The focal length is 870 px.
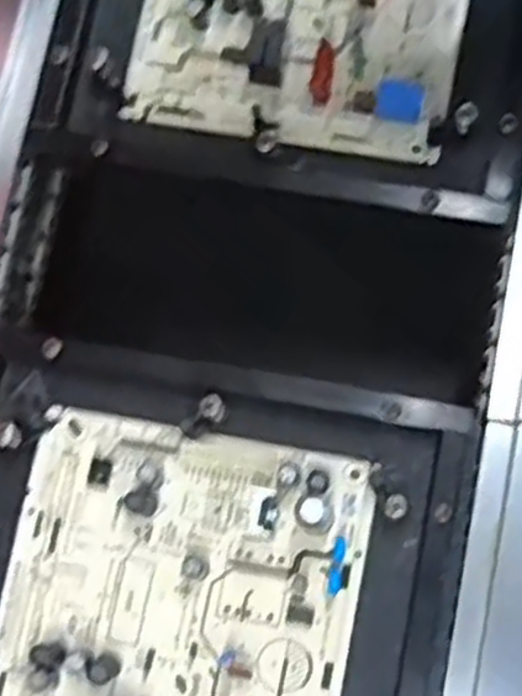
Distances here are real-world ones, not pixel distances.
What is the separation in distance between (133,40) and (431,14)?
4.83 inches

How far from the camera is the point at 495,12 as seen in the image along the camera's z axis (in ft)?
1.224

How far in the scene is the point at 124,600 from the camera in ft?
1.044

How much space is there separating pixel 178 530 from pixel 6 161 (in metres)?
0.167

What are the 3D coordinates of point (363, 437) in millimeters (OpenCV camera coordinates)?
(39, 35, 329)

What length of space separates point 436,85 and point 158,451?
0.183 m

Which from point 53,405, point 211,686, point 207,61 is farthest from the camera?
point 207,61

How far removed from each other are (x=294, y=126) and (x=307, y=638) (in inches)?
7.92

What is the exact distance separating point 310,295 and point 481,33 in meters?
0.135

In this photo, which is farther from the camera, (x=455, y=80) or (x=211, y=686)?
(x=455, y=80)

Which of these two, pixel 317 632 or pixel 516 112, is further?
pixel 516 112

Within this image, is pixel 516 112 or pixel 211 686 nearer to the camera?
pixel 211 686

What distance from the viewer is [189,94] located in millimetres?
374

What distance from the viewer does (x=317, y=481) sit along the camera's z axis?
0.313 m

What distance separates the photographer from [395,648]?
0.302 m

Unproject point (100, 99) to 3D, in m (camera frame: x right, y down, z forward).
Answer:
(-0.064, -0.098, 0.374)

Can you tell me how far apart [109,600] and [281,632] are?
0.216ft

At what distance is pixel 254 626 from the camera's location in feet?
1.020

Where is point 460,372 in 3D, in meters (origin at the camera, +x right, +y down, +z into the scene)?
(0.096, 0.012, 0.416)

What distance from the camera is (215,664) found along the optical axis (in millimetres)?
308

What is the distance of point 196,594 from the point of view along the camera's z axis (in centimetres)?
31.6

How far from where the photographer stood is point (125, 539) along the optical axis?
1.064ft

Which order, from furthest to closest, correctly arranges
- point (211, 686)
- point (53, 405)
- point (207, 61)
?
point (207, 61) > point (53, 405) > point (211, 686)
